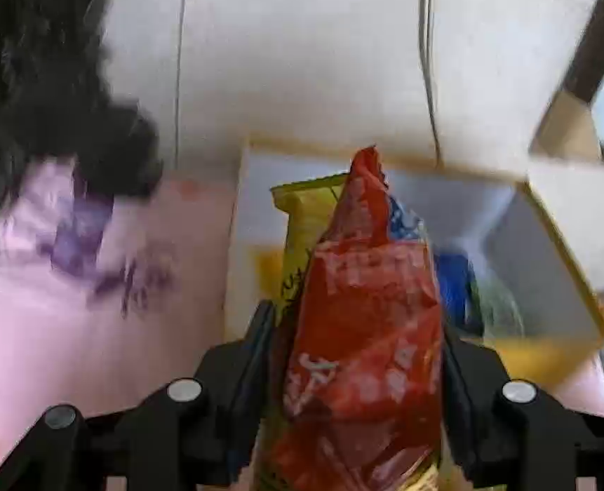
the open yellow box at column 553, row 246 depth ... 395 mm
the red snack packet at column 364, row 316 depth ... 87 mm
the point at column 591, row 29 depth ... 393 mm
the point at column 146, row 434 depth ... 69 mm
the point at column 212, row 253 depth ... 466 mm
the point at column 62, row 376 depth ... 334 mm
